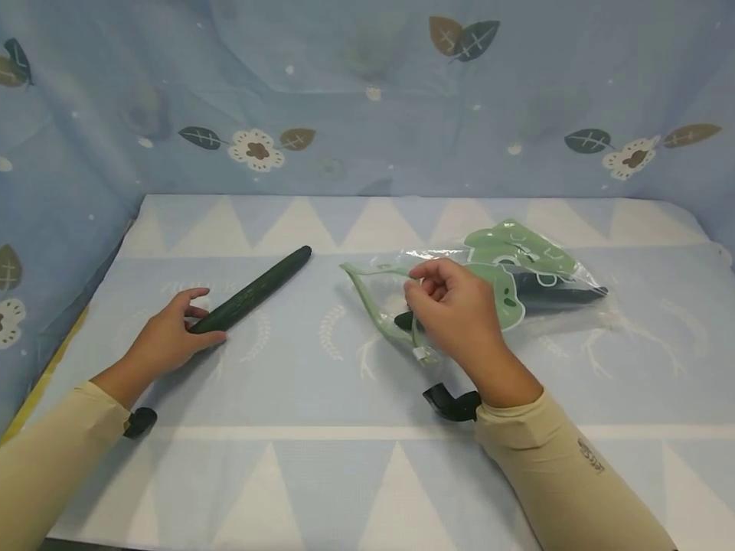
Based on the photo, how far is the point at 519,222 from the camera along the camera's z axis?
0.622 m

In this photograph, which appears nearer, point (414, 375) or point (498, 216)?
point (414, 375)

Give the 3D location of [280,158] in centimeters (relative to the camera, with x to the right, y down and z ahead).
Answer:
(-15.6, -23.1, 63.8)

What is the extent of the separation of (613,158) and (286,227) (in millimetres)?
557

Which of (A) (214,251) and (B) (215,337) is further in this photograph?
(A) (214,251)

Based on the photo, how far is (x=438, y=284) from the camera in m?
0.401

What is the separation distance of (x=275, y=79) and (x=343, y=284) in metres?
0.346

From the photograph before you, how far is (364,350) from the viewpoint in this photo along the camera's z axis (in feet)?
1.651

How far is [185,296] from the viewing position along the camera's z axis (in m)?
0.470

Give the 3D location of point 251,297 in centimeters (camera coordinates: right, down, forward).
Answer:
(-17.5, 3.8, 53.5)

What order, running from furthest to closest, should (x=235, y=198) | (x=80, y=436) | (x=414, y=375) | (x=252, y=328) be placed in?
(x=235, y=198), (x=252, y=328), (x=414, y=375), (x=80, y=436)

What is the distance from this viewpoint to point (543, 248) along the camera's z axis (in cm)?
57.5

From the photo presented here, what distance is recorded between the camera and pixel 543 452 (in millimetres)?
318

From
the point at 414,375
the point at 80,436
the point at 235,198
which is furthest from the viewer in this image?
the point at 235,198

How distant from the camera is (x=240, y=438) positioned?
0.433 m

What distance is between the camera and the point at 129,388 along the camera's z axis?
1.209 ft

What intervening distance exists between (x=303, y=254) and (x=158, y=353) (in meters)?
0.271

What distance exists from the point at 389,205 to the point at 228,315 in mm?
359

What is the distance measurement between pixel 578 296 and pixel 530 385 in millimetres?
264

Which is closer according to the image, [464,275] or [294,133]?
[464,275]

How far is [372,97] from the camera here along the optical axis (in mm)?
532

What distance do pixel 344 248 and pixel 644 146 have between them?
1.652ft

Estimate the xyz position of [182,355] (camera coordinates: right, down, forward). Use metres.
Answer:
(-0.224, 0.108, 0.425)
